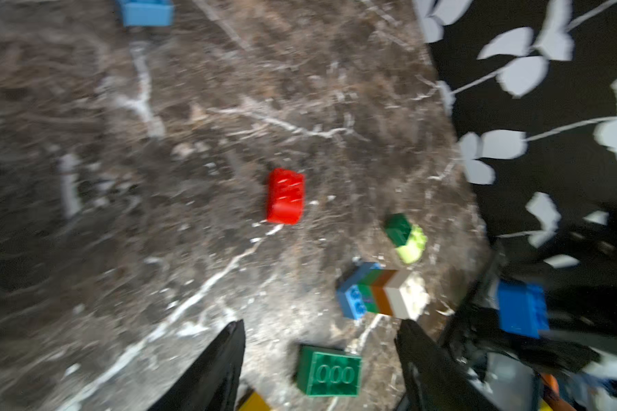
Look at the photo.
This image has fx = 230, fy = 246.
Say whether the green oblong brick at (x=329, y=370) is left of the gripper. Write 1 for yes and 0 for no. 0
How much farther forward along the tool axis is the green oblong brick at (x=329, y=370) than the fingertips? 2.4 inches
